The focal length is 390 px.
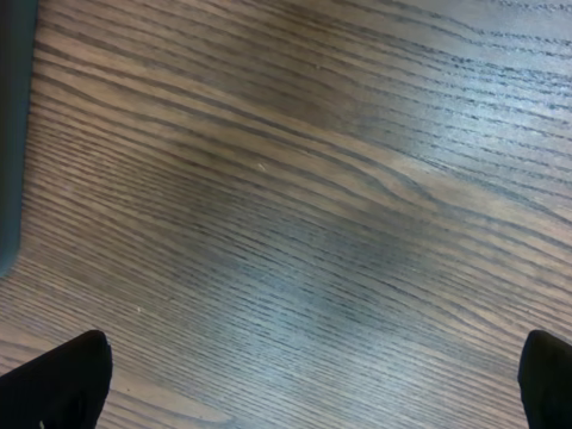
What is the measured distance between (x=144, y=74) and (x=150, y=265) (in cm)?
9.1

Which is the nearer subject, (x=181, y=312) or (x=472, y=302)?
(x=472, y=302)

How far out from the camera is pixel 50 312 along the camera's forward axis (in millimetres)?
221

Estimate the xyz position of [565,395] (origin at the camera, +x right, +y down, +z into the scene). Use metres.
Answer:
(0.052, 0.034, 0.069)

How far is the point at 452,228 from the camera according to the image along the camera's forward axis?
163 millimetres

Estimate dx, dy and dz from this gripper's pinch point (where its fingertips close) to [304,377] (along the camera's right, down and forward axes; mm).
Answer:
(5, 50, 104)

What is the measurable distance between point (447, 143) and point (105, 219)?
0.538 feet

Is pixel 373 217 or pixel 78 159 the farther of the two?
pixel 78 159

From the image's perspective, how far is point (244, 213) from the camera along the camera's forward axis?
0.592 feet

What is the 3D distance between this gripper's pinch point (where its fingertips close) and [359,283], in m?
0.088

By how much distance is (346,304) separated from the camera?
0.183 m

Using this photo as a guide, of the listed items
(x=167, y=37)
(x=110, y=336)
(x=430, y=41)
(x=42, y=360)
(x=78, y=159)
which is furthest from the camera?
(x=110, y=336)

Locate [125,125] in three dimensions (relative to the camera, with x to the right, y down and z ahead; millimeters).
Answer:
(-73, -40, 180)

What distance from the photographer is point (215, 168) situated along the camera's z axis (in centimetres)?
17.7

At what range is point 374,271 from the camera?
17.5cm

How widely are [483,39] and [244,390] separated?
7.84 inches

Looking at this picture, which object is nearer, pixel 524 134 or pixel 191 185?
pixel 524 134

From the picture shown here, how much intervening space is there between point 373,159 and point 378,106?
2.1 cm

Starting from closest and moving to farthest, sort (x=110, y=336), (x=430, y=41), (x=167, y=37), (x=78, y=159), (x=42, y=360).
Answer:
(x=42, y=360) → (x=430, y=41) → (x=167, y=37) → (x=78, y=159) → (x=110, y=336)

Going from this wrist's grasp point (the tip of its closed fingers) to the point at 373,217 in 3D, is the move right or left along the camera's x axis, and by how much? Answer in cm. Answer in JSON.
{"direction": "right", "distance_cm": 3.4}

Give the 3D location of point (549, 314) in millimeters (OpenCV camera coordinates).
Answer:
(118, 44, 164)

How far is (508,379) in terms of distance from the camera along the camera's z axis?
177 millimetres

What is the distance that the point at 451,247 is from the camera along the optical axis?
165 millimetres

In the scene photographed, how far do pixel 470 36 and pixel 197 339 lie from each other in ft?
0.616

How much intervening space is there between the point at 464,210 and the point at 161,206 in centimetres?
13.8

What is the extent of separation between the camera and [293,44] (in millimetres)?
156

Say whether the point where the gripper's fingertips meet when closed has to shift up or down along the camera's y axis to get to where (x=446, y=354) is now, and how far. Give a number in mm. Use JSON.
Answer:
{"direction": "down", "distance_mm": 33}
